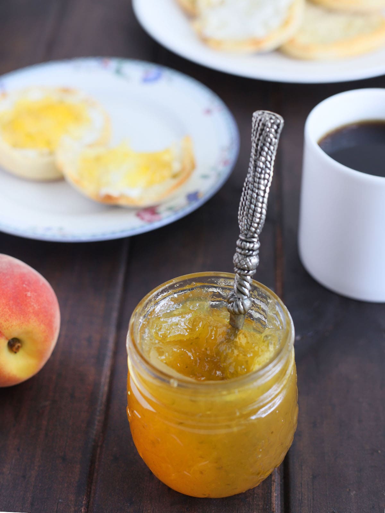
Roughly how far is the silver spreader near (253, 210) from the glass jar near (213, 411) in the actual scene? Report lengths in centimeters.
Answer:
8.4 centimeters.
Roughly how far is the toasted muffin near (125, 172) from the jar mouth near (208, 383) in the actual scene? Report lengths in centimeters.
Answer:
24.5 centimeters.
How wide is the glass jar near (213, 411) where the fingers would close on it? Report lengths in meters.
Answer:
0.072 meters.
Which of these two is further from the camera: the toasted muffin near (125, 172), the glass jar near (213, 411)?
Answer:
The toasted muffin.
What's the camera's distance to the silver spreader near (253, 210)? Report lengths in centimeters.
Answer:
34.8 centimeters.
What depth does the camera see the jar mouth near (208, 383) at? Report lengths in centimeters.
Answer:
34.4 centimeters.
